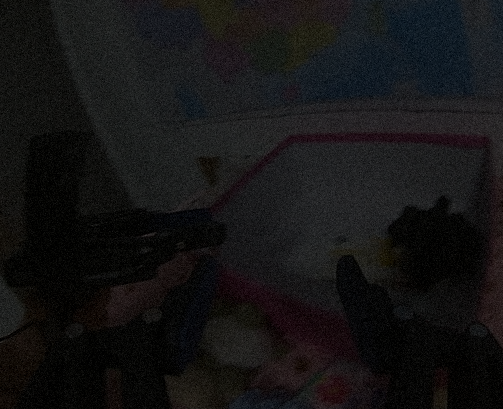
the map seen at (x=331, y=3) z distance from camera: 10.5 in.
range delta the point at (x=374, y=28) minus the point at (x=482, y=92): 1.9 in.
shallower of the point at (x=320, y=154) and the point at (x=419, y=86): The point at (x=419, y=86).
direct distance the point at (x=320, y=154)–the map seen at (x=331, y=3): 8.8 in.
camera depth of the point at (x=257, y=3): 13.2 in.
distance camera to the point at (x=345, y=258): 4.3 in.
